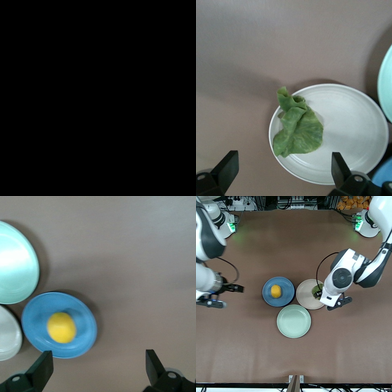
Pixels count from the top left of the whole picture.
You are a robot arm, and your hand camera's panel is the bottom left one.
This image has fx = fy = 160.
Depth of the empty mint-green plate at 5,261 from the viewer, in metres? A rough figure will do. Depth: 0.38 metres.
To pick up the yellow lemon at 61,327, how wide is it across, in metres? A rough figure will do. About 0.07 metres, judging by the image.
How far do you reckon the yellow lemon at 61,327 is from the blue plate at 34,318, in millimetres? Somewhere around 107 millimetres.
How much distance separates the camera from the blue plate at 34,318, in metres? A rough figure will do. Maybe 0.43 metres.
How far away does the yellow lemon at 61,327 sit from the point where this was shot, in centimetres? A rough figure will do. It's roughly 37 centimetres from the lens.
